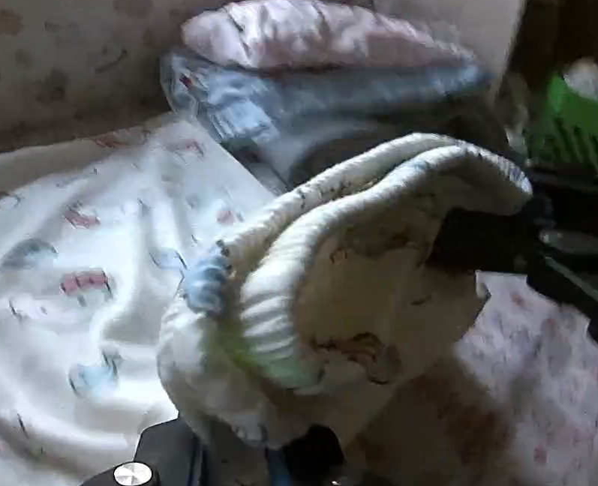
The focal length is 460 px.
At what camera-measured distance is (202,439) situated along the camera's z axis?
0.090 meters

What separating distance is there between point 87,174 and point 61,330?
0.475 ft

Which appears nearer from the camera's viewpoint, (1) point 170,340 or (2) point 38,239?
(1) point 170,340

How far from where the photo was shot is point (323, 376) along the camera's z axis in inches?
3.66

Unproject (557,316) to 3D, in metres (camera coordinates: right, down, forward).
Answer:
(0.194, 0.051, 0.304)

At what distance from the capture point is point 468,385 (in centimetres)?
22.7

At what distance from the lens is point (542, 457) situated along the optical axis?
0.673 ft

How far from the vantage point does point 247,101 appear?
370 millimetres

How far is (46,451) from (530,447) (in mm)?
231

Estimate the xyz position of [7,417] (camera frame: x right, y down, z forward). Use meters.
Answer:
(-0.105, 0.064, 0.135)

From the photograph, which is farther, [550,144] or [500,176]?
[550,144]

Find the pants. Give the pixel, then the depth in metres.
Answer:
(54, 292), 0.191 metres

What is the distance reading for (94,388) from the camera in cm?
15.3

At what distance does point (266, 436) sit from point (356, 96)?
1.120 ft

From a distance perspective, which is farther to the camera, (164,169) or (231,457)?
(164,169)

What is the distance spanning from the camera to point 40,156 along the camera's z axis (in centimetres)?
27.4

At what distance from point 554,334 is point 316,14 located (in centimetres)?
32.8

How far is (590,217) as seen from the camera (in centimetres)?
16.5
